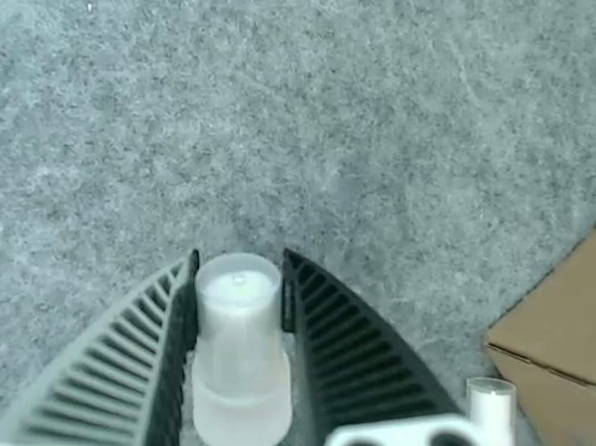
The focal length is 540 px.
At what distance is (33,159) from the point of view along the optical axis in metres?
0.179

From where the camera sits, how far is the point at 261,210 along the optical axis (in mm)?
200

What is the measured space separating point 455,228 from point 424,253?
1.8cm

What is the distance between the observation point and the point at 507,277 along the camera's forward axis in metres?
0.242

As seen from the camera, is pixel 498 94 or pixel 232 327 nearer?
pixel 232 327

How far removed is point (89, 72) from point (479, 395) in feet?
0.646

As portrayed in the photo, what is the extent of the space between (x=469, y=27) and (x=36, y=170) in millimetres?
184

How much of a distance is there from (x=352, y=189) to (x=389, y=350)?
0.116 meters

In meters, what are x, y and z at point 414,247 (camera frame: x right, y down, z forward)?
(0.047, 0.010, 0.223)

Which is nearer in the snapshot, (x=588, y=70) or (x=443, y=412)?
(x=443, y=412)

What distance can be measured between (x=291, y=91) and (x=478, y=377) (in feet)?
0.470

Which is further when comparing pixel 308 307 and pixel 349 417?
pixel 308 307

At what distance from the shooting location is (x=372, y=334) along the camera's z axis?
0.107 m

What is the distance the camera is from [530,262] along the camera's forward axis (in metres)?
0.248

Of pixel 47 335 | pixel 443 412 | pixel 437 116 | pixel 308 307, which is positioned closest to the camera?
pixel 443 412

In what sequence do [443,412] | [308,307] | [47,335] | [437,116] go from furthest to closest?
[437,116]
[47,335]
[308,307]
[443,412]

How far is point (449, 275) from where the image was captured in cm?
22.9

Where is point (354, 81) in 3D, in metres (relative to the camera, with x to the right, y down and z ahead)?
(0.022, -0.056, 0.214)

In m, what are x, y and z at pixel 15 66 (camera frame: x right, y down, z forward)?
(-0.094, -0.052, 0.177)

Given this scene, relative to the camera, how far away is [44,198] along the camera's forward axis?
18.0 centimetres

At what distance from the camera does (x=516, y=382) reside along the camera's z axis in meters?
0.232

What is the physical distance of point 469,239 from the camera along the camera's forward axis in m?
0.231

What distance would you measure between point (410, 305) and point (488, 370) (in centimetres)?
5.0
